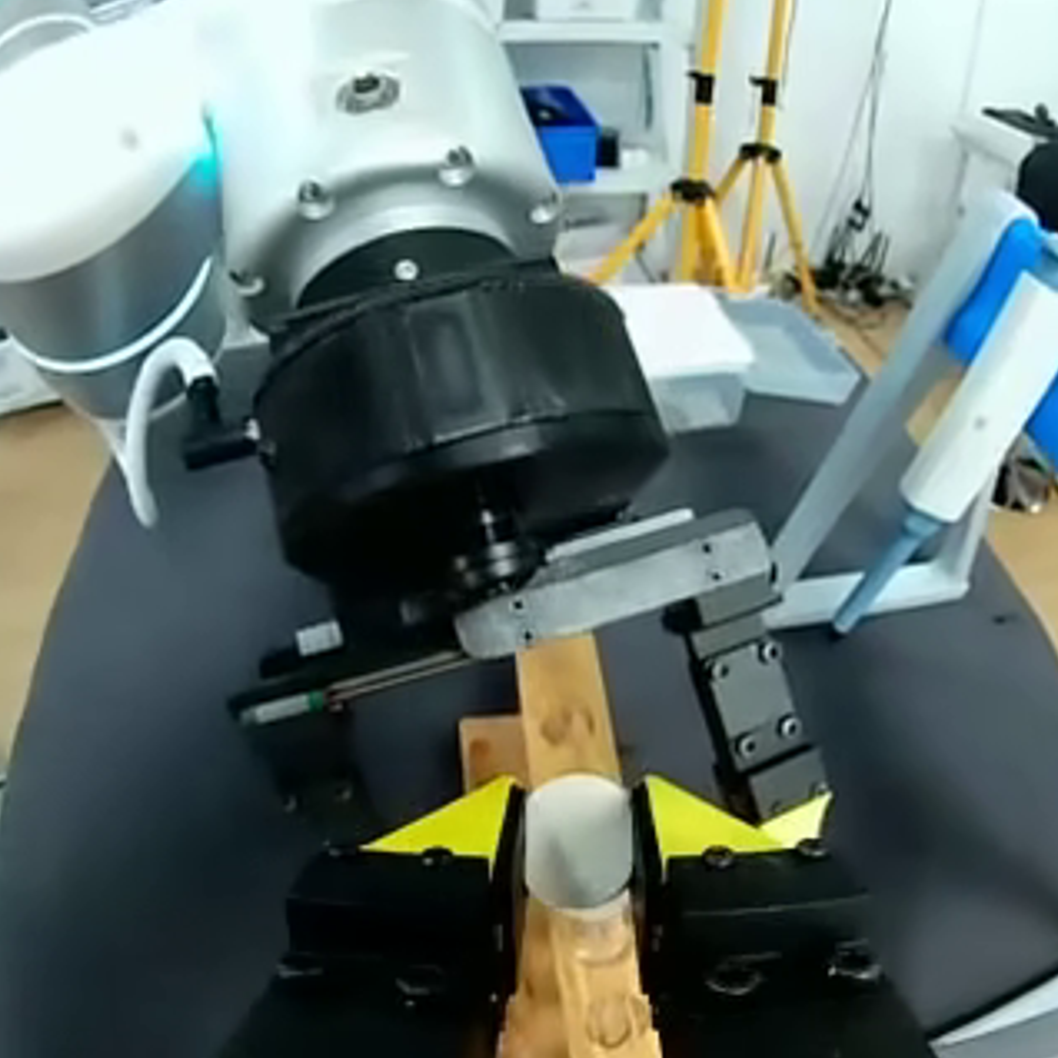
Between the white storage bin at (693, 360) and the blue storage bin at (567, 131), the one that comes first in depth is the white storage bin.
